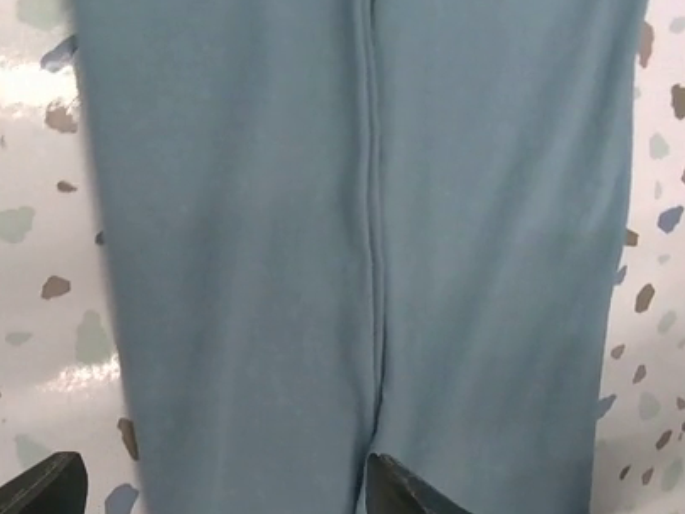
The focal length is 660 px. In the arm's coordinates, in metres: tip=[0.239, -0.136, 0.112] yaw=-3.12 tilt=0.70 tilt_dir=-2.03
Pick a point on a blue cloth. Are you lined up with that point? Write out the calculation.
Blue cloth: at (362, 149)
Where the gripper would land if lowered vertically: (129, 362)
Error right in the image: about 0.094 m
Error up in the image: about 0.078 m
Image right, in the arm's axes = (cos(yaw), sin(yaw)) = (cos(-3.12), sin(-3.12)) = (-1.000, -0.022)
Image up, in the arm's axes = (-sin(yaw), cos(yaw)) = (0.022, -1.000)
Move = error right * image right + error up * image up = 0.094 * (-1.000, -0.022) + 0.078 * (0.022, -1.000) = (-0.092, -0.080) m
Goal = tip + move = (0.239, -0.136) + (-0.092, -0.080) = (0.147, -0.216) m
Distance to move = sqrt((-0.092)^2 + (-0.080)^2) = 0.122 m
Lined up (within 0.02 m)? 0.122 >= 0.02, so no
